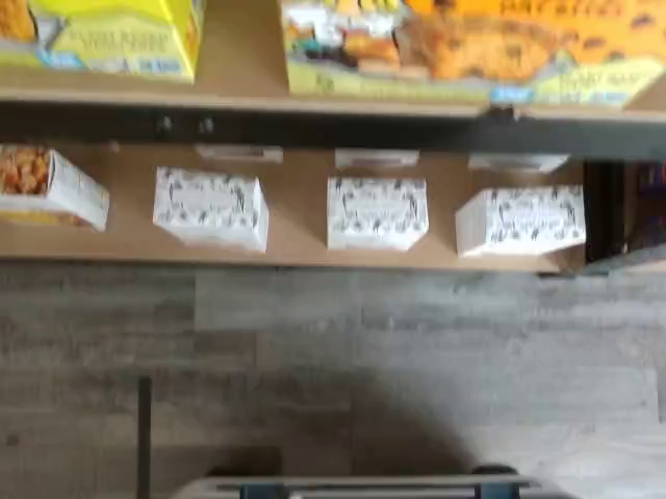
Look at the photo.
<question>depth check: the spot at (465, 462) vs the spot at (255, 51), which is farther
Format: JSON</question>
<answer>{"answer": "spot at (465, 462)"}</answer>
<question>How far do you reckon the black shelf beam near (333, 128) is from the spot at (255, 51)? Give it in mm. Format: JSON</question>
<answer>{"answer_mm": 54}</answer>
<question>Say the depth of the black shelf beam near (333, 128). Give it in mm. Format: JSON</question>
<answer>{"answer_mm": 320}</answer>
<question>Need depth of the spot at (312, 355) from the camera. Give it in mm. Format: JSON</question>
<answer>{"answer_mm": 990}</answer>
